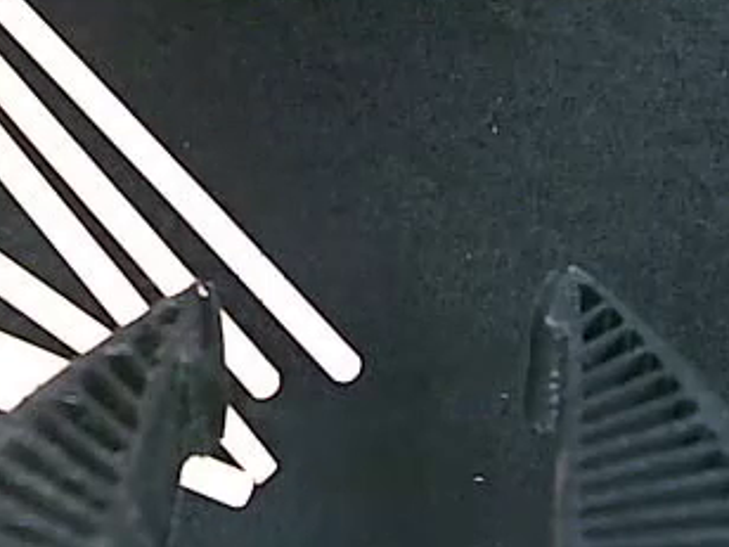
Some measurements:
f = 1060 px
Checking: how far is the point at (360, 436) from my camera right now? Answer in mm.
186 mm.

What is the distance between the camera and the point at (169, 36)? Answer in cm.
19.3 cm.

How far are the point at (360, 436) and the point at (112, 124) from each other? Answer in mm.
70 mm.

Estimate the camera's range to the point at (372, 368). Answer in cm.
18.8 cm.

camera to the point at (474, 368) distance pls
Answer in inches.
7.6 in.

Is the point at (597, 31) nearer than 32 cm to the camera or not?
Yes.

